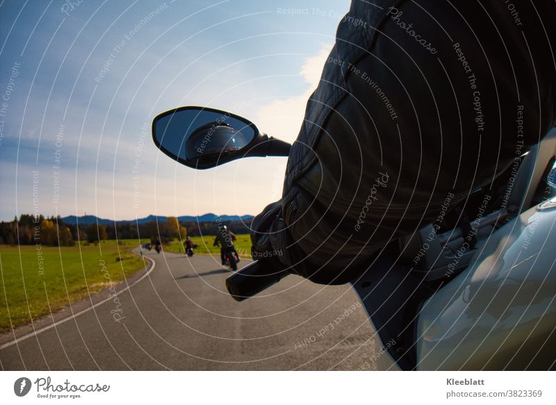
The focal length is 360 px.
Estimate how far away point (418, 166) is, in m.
0.232
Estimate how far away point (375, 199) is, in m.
0.254
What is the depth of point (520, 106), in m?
0.217
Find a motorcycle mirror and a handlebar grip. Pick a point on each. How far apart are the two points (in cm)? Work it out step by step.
Motorcycle mirror: at (210, 137), depth ≈ 45.3 cm
Handlebar grip: at (252, 280), depth ≈ 42.1 cm
Difference in the image plane ≈ 18.3 cm
Depth difference = 45.3 − 42.1 = 3.2 cm
Total distance = √(difference in the image plane² + depth difference²) = √(18.3² + 3.2²) = 18.6 cm
